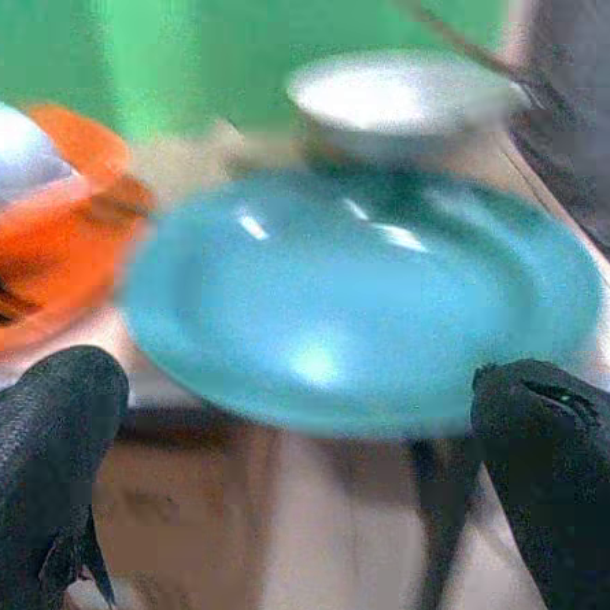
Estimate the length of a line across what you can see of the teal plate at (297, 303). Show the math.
Actual span ≈ 20.9 cm
Endpoints: (122, 299), (598, 310)
Span in pixels = √((598 − 122)² + (310 − 299)²) = 476 px
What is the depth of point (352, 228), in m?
0.335
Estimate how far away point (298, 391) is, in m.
0.239
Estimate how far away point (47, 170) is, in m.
0.329
